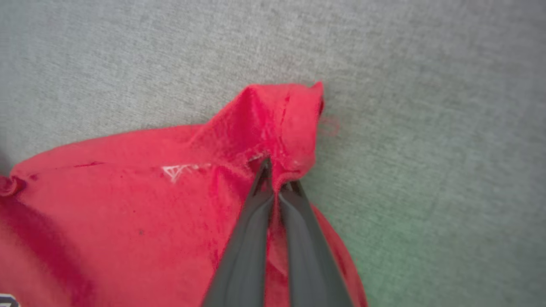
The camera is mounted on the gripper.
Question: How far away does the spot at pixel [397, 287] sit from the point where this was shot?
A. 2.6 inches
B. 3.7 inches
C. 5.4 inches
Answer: B

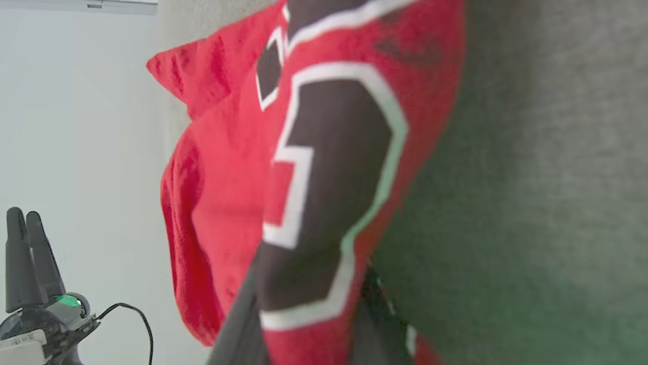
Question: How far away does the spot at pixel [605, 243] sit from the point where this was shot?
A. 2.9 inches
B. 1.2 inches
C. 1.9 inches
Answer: A

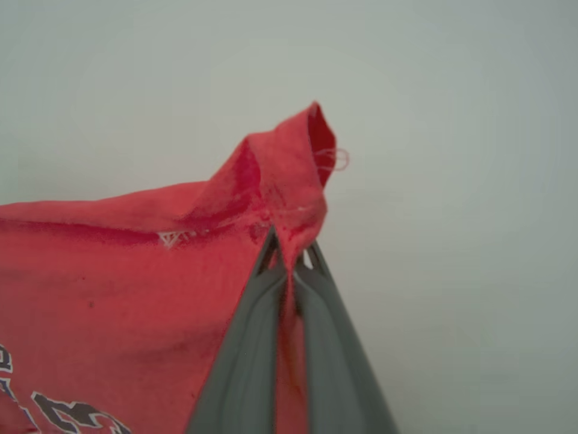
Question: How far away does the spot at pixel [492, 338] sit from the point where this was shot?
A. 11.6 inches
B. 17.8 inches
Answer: A

